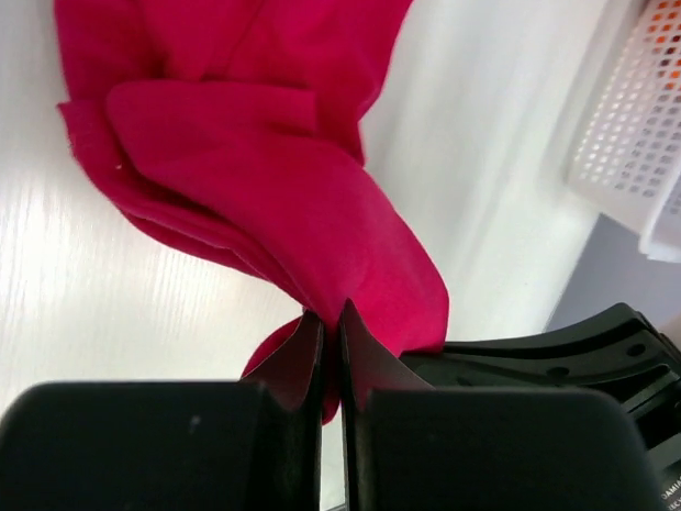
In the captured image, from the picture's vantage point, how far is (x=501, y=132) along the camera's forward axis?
1.227 ft

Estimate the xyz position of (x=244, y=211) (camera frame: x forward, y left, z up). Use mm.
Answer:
(155, 35, 16)

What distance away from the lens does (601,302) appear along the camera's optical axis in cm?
64.6

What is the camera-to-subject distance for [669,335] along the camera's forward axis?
208 mm

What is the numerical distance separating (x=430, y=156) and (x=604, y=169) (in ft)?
0.722

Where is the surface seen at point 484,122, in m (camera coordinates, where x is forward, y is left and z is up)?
(0.356, -0.120, 0.110)

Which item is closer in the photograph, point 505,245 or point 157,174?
point 157,174

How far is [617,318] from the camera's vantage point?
0.690 ft

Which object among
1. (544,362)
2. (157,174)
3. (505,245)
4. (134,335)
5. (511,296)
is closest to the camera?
(157,174)

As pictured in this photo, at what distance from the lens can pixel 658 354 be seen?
17.7 centimetres

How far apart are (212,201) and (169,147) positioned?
48mm

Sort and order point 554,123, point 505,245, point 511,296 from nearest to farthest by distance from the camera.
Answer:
point 554,123 < point 505,245 < point 511,296

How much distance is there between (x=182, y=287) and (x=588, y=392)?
251 millimetres

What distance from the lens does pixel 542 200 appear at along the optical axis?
0.461m

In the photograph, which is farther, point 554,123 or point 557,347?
point 554,123

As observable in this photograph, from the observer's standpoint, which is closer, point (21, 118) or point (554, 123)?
point (21, 118)

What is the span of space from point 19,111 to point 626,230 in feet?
2.321

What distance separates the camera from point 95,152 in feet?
0.606

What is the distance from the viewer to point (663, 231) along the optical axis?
48.9cm

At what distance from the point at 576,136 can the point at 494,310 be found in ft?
0.675

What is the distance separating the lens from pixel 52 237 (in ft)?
0.682

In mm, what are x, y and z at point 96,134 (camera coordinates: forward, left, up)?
(185, 106, 52)

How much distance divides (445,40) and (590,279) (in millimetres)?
487
